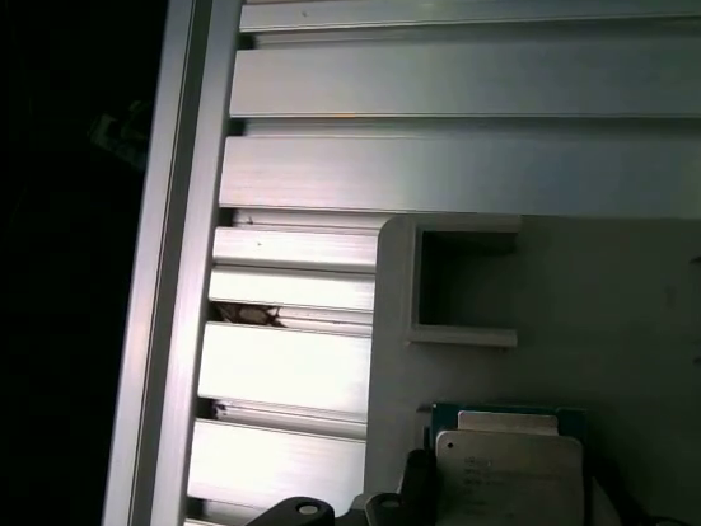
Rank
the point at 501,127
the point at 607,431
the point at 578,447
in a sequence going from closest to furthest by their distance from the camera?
the point at 578,447 < the point at 607,431 < the point at 501,127

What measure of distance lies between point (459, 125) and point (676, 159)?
0.204 ft

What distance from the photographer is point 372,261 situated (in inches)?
6.38

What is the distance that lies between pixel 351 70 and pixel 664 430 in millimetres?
142

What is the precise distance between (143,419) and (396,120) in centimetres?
13.2

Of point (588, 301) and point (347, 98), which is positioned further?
point (347, 98)

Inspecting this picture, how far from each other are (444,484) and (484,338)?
0.115ft

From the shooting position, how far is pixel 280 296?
0.167m

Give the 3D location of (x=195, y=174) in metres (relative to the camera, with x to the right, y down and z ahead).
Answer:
(-0.055, -0.031, 0.179)

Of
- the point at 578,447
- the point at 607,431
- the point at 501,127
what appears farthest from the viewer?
the point at 501,127

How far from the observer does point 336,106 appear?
0.555 ft

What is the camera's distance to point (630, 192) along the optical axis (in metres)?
0.144

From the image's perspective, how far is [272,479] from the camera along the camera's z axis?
0.159 m

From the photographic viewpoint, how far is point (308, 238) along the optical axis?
16.7 cm

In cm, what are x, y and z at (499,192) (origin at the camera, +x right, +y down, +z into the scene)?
(4.5, -2.1, 15.3)

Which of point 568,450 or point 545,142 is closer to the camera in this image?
point 568,450

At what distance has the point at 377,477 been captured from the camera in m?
0.144

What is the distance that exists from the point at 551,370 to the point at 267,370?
0.087 m

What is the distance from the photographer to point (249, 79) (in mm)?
179

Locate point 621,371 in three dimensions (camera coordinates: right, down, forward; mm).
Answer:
(74, 30, 135)

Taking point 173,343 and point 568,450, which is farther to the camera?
point 173,343

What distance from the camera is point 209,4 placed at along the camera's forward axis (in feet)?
0.603
